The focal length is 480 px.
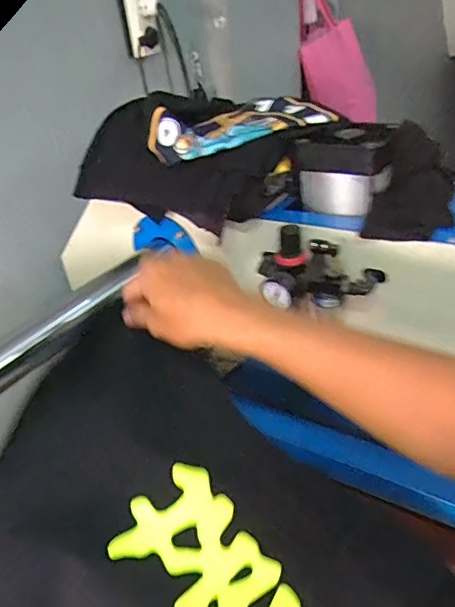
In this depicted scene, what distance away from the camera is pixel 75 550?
38.2cm

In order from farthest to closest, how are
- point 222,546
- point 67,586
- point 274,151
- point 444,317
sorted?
point 274,151 > point 444,317 > point 222,546 > point 67,586

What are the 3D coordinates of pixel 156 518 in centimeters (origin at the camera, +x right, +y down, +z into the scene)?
(-6.2, 18.8, 42.1)

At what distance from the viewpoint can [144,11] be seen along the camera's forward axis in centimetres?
97.9

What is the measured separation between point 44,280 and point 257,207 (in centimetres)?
48.6

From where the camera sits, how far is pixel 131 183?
65.4 centimetres

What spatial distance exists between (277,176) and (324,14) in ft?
3.991

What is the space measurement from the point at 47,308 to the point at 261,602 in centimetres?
66.3

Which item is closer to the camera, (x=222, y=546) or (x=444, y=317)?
(x=222, y=546)

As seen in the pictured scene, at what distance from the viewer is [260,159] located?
595mm

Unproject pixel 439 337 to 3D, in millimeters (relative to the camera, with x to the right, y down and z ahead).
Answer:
(247, 39, 556)

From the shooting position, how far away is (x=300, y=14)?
1.599 metres

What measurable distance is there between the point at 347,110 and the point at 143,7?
0.712 meters

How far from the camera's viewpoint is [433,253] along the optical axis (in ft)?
1.632

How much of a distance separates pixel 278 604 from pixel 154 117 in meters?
0.543

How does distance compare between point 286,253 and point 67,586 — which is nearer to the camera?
point 67,586

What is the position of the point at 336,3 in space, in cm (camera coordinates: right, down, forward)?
(40.2, -110.8, 180.8)

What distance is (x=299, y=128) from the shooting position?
1.983ft

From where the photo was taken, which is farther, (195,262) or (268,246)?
(268,246)

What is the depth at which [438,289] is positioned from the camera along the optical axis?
52.1 cm

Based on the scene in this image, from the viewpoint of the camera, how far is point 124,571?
388 mm

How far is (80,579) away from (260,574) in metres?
0.151

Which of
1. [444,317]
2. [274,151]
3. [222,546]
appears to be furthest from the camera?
[274,151]
